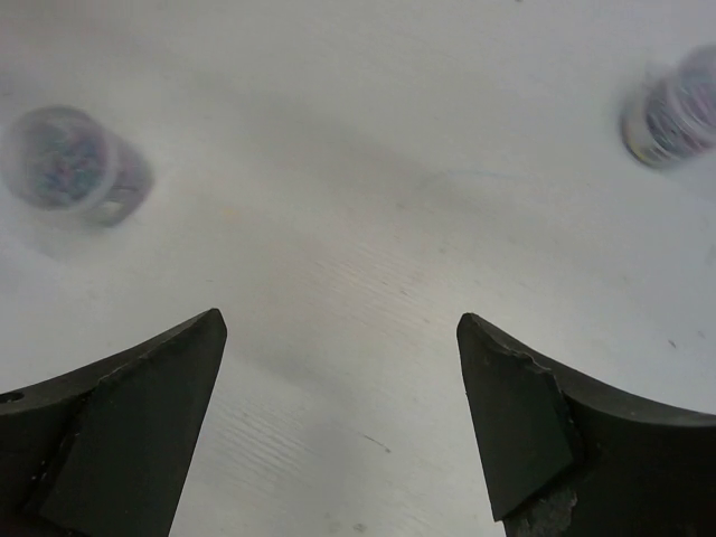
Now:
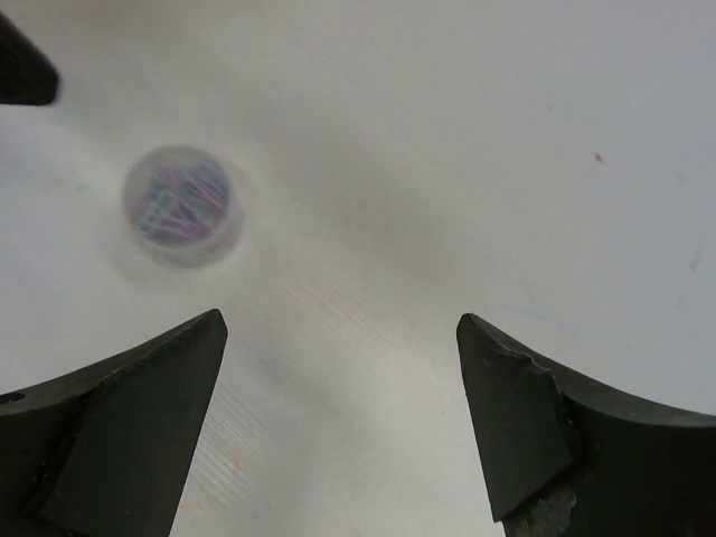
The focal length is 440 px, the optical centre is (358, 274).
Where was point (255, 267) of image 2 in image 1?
[172, 188]
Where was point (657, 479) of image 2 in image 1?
on the gripper
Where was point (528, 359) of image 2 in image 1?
on the gripper
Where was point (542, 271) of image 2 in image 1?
[468, 118]
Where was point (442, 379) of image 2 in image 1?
[387, 250]
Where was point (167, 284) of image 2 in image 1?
[90, 225]
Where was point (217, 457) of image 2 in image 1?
hidden
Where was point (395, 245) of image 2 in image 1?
[307, 131]
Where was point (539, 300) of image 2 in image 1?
[472, 148]
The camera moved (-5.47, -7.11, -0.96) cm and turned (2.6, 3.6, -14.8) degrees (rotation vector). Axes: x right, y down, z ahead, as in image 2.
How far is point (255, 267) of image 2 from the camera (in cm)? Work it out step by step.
Match in image 1: (172, 188)
Lens distortion: small
Corrected for the turn = (172, 188) rotated by (-2.6, -3.6, 14.8) degrees = (167, 157)
Parallax in y = 157 - 267 = -110 px
Pixels from centre = 157 - 274 = -117 px
Depth = (focal length × move down - pixels from centre × move ahead) / parallax = (440 × (-7.11) - (-117) × (-0.96)) / (-110) = (-3128.4 - 112.32) / (-110) = -3240.72 / (-110) = 29.5 cm
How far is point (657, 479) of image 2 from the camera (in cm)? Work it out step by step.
Match in image 1: it moves with the camera, so can't triangulate
Depth by eye ≈ 5.6 cm
